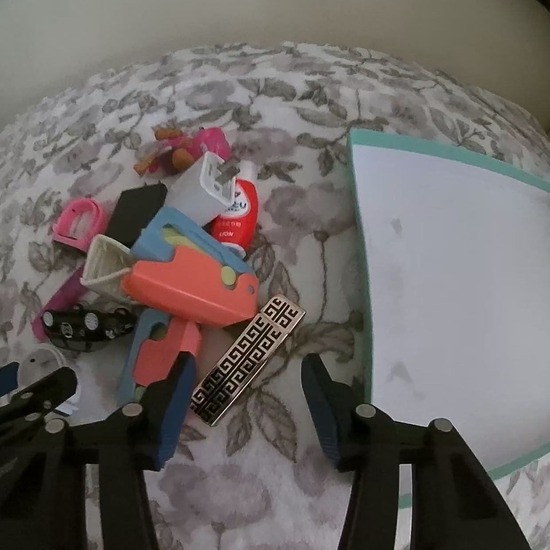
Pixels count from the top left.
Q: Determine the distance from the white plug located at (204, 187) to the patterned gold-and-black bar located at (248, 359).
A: 94 mm or so.
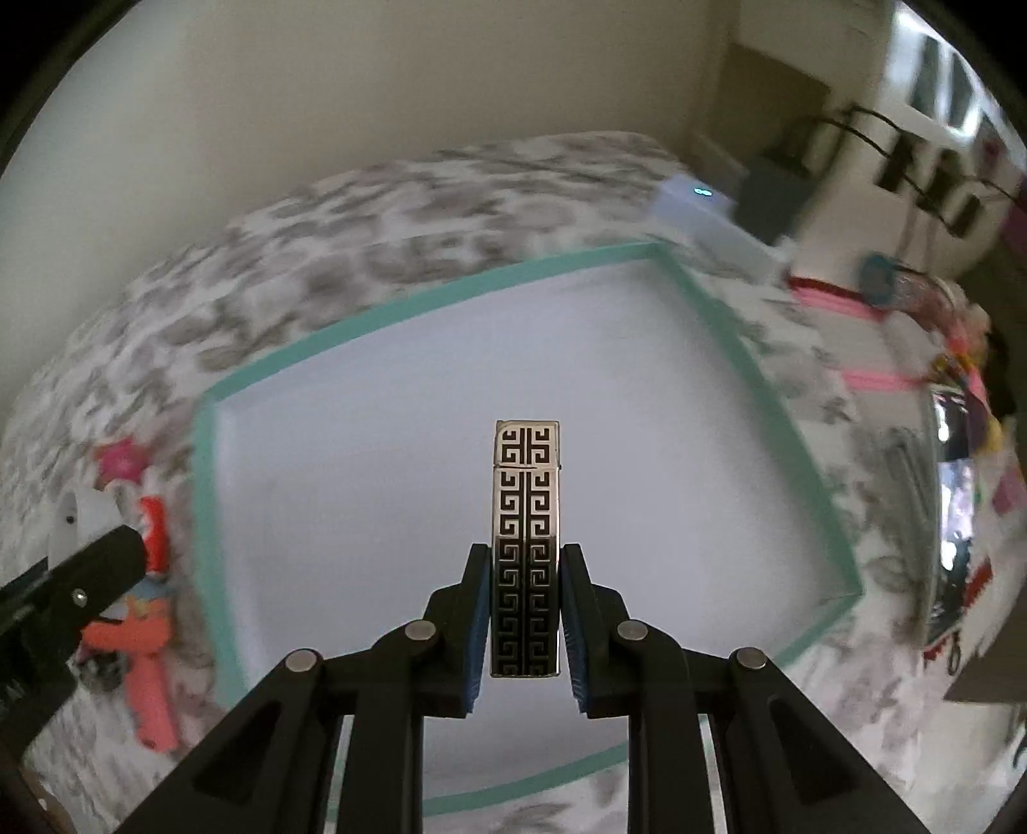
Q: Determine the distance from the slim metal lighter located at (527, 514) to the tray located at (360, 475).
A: 105 mm or so.
